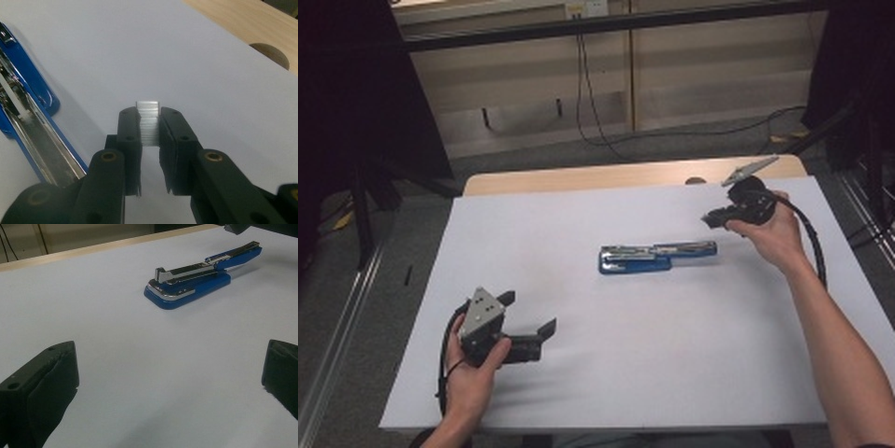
distance camera to the stapler at column 7, row 97	133 millimeters.
distance camera to the spot at column 27, row 11	218 millimeters.
distance camera to the spot at column 16, row 90	136 millimeters.
distance camera to the spot at column 41, row 85	165 millimeters.
distance camera to the spot at column 266, row 145	164 millimeters.
distance camera to the spot at column 173, row 133	79 millimeters.
dist the spot at column 16, row 90 to the stapler at column 7, row 97	8 millimeters.
distance from the spot at column 292, row 102 to the spot at column 41, row 85	214 millimeters.
